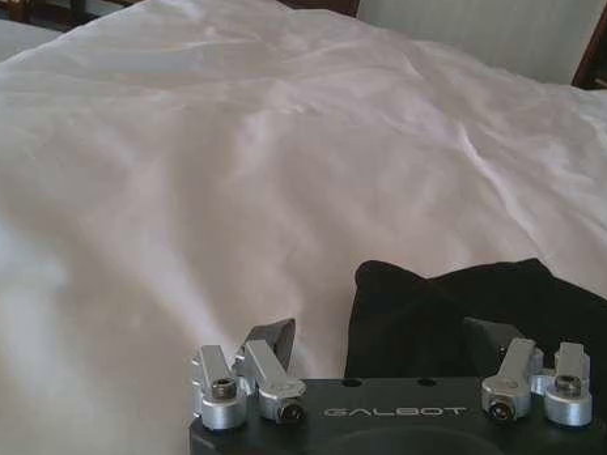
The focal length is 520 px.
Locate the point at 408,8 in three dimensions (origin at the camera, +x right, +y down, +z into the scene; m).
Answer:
(0.634, -1.320, 3.026)

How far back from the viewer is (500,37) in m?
3.081

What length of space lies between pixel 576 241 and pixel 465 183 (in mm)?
100

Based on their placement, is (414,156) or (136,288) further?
(414,156)

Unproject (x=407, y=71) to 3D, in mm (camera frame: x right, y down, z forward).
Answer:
(164, -246, 796)

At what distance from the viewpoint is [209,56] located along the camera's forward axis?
0.612 meters

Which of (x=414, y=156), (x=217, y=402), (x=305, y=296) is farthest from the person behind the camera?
(x=414, y=156)

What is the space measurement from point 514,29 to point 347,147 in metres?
3.132

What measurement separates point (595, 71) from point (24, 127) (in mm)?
3471

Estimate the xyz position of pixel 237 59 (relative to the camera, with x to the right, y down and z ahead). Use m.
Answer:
(-0.080, -0.206, 0.637)

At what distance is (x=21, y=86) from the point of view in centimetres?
38.4

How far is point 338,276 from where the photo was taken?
28.8 centimetres

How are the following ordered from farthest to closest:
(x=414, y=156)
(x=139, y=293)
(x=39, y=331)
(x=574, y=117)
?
1. (x=574, y=117)
2. (x=414, y=156)
3. (x=139, y=293)
4. (x=39, y=331)

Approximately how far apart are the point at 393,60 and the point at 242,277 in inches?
26.71

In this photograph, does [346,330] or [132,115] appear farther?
[132,115]

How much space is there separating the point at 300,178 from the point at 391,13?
118.34 inches

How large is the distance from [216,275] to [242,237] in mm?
37

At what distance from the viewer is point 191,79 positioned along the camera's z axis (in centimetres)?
52.7

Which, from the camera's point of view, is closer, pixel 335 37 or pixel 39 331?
pixel 39 331

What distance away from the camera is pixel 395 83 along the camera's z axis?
650 millimetres

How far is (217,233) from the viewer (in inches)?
11.31

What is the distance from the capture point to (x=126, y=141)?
340mm

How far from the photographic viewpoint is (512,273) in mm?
295
